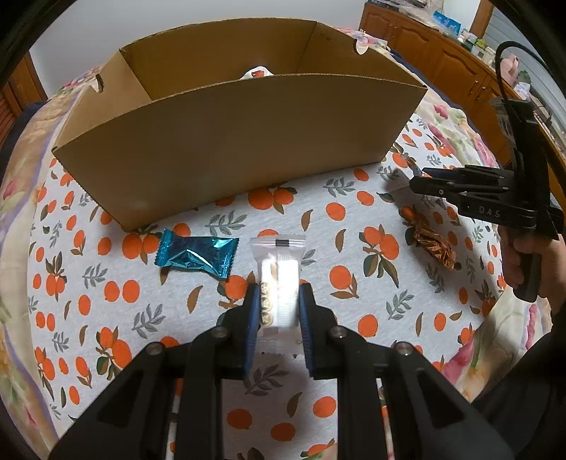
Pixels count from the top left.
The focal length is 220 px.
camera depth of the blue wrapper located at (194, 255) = 6.4 in
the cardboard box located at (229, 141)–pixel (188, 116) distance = 1.5 in
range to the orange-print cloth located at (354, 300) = 7.0 in
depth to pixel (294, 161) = 7.4 in
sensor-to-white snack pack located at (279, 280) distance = 4.6 in
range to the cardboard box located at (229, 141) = 5.4 in
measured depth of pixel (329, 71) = 9.8 in
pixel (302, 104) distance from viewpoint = 5.0 in
